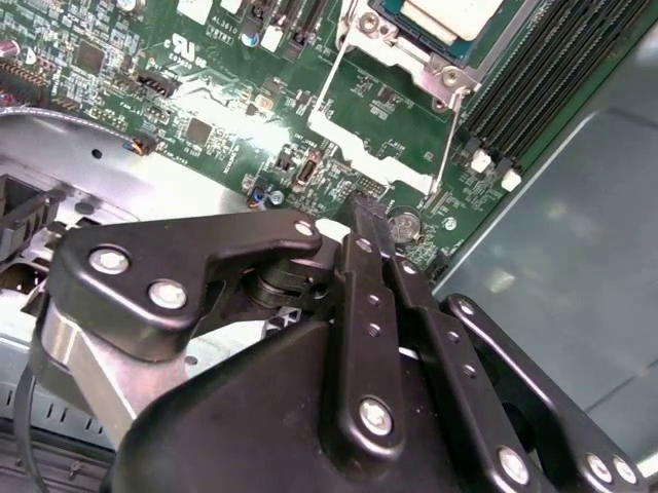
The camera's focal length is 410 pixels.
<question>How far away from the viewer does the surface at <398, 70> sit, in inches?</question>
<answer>7.7 in.</answer>
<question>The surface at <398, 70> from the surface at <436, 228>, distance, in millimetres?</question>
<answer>92 mm.</answer>
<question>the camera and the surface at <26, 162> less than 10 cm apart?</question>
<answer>No.</answer>
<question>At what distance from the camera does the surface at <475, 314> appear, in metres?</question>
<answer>0.121 m.</answer>
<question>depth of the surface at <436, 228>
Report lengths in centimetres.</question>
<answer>24.1 cm.</answer>
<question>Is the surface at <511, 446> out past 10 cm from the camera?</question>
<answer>No.</answer>
